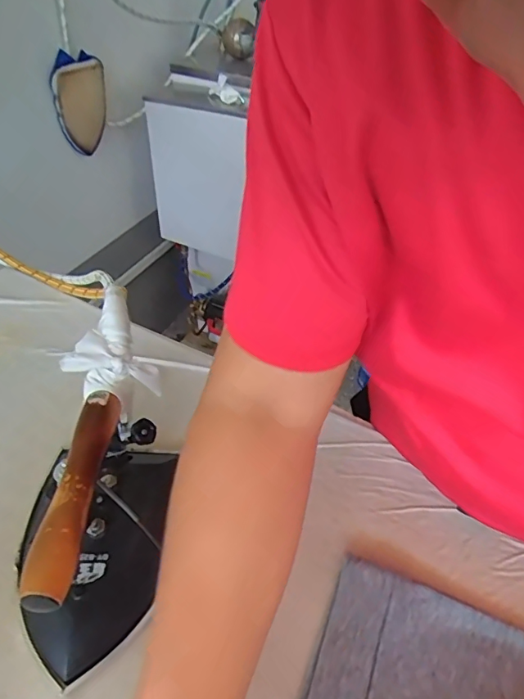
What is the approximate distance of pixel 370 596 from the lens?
396 mm

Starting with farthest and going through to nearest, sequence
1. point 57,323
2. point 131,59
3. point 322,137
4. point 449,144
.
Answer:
1. point 131,59
2. point 57,323
3. point 322,137
4. point 449,144

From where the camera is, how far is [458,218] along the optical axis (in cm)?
22.6

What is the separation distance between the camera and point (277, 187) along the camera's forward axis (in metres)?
0.27

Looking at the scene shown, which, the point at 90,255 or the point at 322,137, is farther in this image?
the point at 90,255

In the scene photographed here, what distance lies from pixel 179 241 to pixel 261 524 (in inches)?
42.82

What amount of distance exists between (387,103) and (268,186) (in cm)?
7.9

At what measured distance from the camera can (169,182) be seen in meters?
1.21

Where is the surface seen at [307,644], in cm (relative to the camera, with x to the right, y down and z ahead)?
(3.6, 23.2, 39.1)

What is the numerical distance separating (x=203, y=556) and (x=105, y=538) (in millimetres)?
166

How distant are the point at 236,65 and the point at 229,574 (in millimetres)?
1231

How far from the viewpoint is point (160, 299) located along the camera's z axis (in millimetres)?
1427

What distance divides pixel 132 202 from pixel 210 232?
25.6 centimetres

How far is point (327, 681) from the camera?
360 millimetres

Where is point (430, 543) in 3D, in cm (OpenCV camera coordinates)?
(15.1, 17.4, 44.7)

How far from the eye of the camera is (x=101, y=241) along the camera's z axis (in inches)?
46.16

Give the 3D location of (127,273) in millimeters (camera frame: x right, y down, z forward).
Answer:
(-348, -196, 1287)

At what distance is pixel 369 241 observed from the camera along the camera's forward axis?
0.26 meters

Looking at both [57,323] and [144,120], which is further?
[144,120]

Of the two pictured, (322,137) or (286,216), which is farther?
(286,216)

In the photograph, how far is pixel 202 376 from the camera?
56.8 centimetres

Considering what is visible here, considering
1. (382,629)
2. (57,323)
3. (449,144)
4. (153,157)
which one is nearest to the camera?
(449,144)

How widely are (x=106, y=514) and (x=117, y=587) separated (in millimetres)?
57
